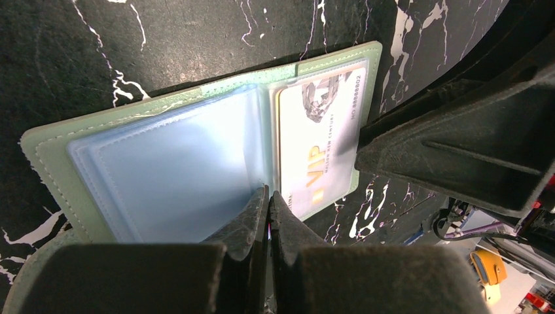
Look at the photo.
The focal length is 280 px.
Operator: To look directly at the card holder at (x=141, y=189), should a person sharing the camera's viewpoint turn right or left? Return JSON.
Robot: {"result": "left"}
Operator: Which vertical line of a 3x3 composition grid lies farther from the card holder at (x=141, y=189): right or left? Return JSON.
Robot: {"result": "right"}
